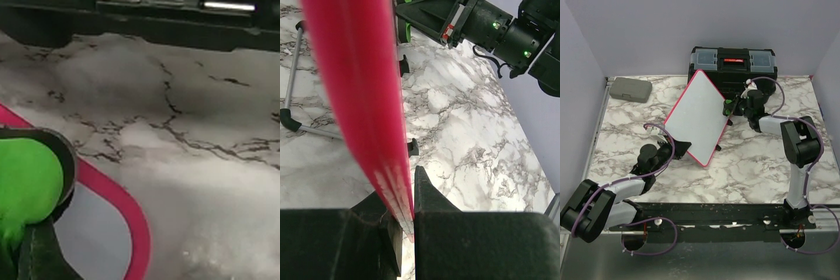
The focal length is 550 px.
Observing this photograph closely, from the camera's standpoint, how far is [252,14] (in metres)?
0.092

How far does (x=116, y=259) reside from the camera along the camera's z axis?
6.57 inches

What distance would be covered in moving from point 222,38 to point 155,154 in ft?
0.150

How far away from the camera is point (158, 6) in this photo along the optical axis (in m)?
0.098

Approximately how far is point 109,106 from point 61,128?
21mm

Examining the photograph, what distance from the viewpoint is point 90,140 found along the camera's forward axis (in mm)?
212

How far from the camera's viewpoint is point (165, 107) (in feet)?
0.677

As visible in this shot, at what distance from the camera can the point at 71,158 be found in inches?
5.17

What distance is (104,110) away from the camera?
21.3 centimetres

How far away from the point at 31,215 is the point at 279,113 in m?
0.103

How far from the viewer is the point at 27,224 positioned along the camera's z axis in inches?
4.82

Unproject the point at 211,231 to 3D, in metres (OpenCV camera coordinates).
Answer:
(0.023, 0.031, 0.191)

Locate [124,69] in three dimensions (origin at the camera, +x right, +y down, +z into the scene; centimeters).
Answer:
(-0.7, -2.7, 21.5)

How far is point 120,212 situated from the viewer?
16.5 centimetres

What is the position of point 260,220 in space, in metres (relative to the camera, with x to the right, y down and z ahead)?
(0.038, 0.026, 0.188)
